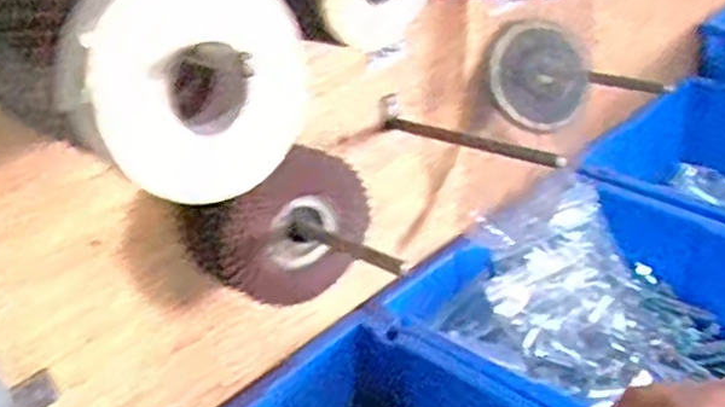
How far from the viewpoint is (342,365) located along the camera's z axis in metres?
0.626

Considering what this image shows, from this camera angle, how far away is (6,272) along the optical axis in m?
0.416

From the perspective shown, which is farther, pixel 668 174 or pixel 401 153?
pixel 668 174

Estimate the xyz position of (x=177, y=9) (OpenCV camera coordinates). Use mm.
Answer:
(-73, -77, 311)

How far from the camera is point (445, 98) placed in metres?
0.632

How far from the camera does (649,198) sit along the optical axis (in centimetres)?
72.3

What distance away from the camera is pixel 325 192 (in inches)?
18.58

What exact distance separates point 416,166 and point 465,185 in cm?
5.8

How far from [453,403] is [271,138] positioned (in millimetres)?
309

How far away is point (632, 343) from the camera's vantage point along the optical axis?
662mm

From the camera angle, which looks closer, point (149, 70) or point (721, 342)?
point (149, 70)

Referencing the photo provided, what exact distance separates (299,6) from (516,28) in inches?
10.63

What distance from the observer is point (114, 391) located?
48.6 cm

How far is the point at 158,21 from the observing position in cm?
30.8

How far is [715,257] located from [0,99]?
591 mm

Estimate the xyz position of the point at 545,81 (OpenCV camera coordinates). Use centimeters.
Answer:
(15.7, -10.4, 65.0)

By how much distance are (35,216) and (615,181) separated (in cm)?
53.7

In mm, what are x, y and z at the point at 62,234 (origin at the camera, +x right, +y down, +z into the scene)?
(-166, 18, 431)

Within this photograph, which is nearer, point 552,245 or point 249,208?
point 249,208

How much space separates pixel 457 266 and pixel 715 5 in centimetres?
106.1

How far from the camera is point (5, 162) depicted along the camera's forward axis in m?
0.398

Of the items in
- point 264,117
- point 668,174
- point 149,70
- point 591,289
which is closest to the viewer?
point 149,70

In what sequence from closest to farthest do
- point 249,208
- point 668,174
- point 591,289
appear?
point 249,208 < point 591,289 < point 668,174
